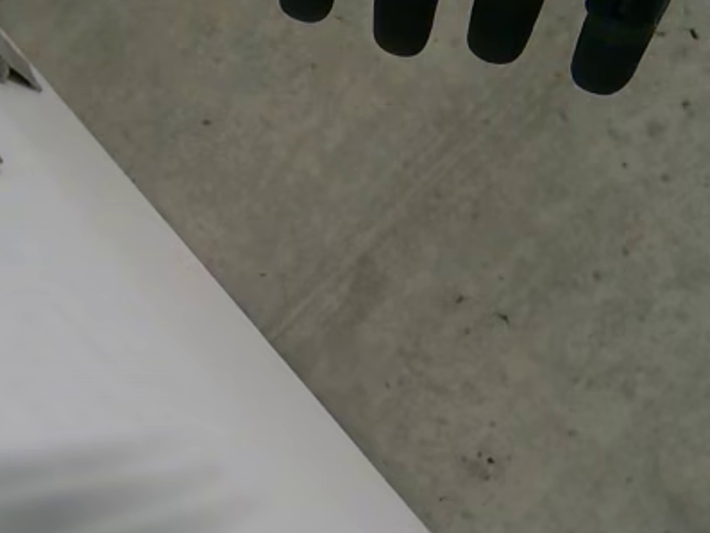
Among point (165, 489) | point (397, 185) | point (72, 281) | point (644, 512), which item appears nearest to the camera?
point (165, 489)

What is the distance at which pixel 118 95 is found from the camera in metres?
0.746

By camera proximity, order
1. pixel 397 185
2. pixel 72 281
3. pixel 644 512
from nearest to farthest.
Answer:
pixel 72 281 < pixel 644 512 < pixel 397 185

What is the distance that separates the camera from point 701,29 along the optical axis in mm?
584

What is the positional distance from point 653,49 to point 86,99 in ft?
1.826

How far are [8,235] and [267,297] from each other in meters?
0.287

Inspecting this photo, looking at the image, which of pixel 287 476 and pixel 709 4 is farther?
pixel 709 4

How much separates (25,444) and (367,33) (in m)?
0.513

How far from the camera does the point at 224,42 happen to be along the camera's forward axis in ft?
2.342

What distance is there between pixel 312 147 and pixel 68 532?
0.473m

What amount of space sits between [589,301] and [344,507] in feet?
0.838

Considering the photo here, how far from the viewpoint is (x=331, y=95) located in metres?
0.670

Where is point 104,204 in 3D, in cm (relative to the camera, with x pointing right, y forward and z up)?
(-21.6, 59.1, 5.3)

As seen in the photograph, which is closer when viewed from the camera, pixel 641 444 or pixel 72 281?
pixel 72 281

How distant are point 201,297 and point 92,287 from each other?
0.166 metres

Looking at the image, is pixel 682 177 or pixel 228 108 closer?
pixel 682 177

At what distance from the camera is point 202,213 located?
2.277 ft

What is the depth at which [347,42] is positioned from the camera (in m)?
0.673

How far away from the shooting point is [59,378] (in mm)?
328

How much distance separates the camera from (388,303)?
0.626 metres

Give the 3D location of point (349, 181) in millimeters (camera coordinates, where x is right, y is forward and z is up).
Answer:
(-7, 652, 77)

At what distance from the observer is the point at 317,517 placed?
429mm

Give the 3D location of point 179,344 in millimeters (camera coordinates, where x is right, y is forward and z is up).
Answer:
(-121, 475, -54)
